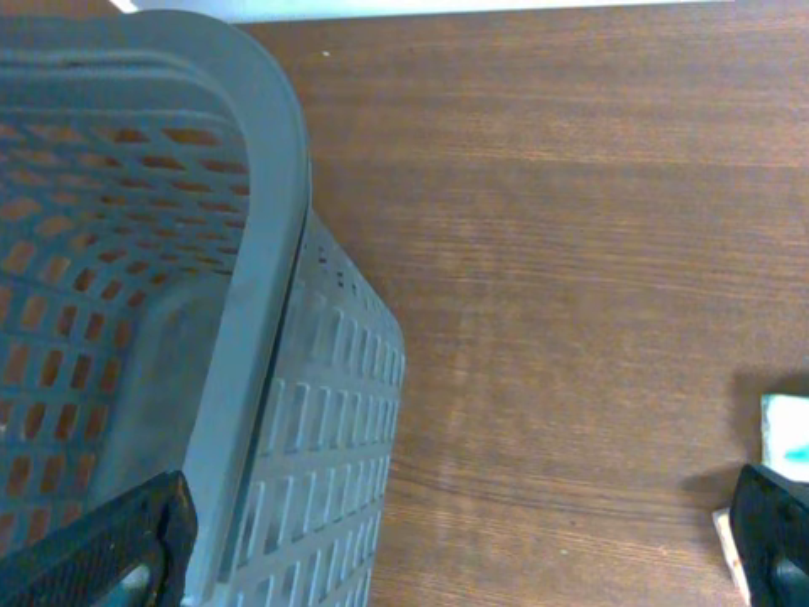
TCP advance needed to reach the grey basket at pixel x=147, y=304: 32 centimetres
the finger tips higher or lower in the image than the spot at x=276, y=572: higher
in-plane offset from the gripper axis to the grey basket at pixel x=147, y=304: 26 centimetres left, then 12 centimetres down
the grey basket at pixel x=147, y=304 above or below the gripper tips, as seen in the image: above
